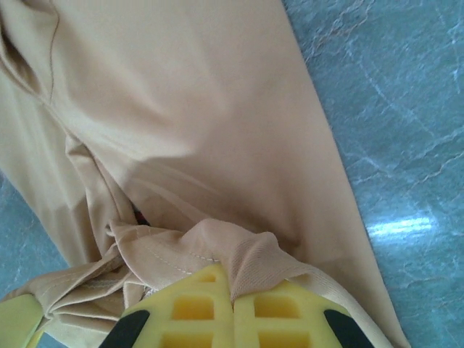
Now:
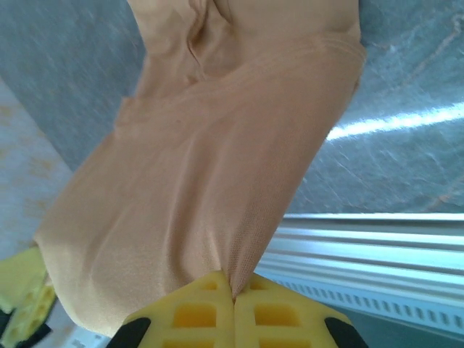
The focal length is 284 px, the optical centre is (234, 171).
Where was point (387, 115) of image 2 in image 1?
out of view
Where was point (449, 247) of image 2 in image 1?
out of view
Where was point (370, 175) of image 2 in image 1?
out of view
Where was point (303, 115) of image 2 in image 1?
out of view
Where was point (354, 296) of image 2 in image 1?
out of view
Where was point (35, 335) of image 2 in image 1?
out of view
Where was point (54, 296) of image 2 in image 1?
moved
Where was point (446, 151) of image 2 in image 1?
out of view
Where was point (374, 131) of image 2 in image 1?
out of view
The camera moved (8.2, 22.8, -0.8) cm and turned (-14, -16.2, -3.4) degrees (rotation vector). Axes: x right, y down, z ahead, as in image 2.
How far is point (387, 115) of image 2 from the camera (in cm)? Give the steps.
In image 1: out of view, so can't triangulate
Depth by eye ≈ 21.0 cm
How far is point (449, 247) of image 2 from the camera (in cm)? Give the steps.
In image 1: out of view, so can't triangulate
Depth by eye ≈ 24.3 cm
